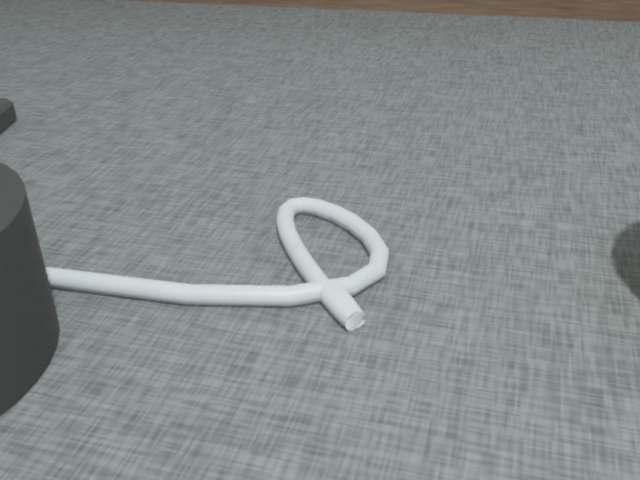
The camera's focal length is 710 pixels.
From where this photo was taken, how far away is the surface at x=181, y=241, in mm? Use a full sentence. In camera coordinates, the surface at x=181, y=241 has a depth of 273 mm.
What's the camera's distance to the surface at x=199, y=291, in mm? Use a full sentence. The estimated depth of the surface at x=199, y=291 from the camera is 233 mm.
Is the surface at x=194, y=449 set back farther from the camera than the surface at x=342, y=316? No
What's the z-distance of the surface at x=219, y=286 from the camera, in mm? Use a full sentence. Along the camera's viewing axis, the surface at x=219, y=286 is 234 mm out.
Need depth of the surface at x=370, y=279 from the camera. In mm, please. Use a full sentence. From the look of it, the surface at x=370, y=279 is 240 mm from the camera.
